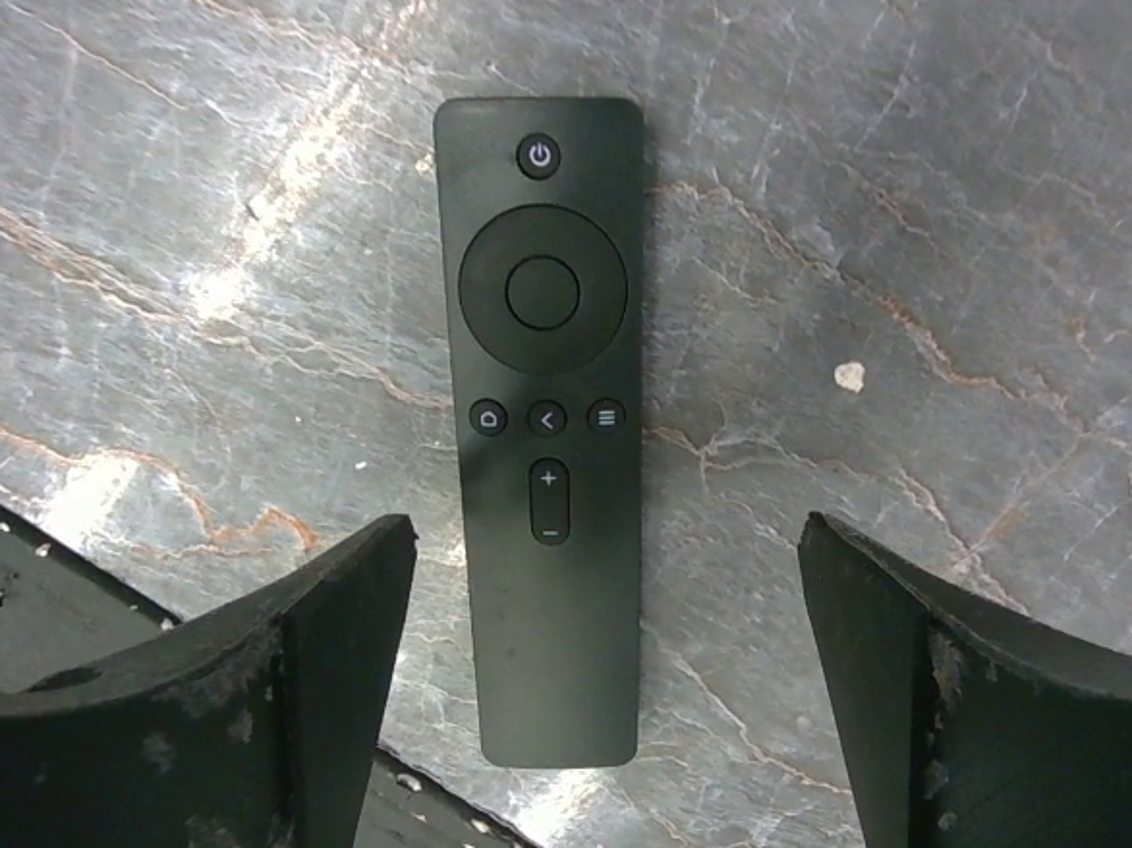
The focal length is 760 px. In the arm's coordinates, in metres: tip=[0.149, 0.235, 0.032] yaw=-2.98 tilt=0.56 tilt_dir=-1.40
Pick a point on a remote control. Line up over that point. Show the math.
Remote control: at (543, 360)
Spot straight below the gripper: (603, 507)
Gap right in the picture ≈ -0.012 m
Gap up in the picture ≈ 0.032 m
Picture right, in the arm's axes = (cos(yaw), sin(yaw)) = (cos(-2.98), sin(-2.98)) = (-0.987, -0.161)
Picture up, in the arm's axes = (-sin(yaw), cos(yaw)) = (0.161, -0.987)
Move = gap right × picture right + gap up × picture up = -0.012 × (-0.987, -0.161) + 0.032 × (0.161, -0.987) = (0.017, -0.030) m
Target = tip + move = (0.149, 0.235) + (0.017, -0.030) = (0.166, 0.205) m
Distance to move = √(0.017² + (-0.030)²) = 0.034 m
Lined up before the move (within 0.02 m)? 0.034 ≥ 0.02, so no
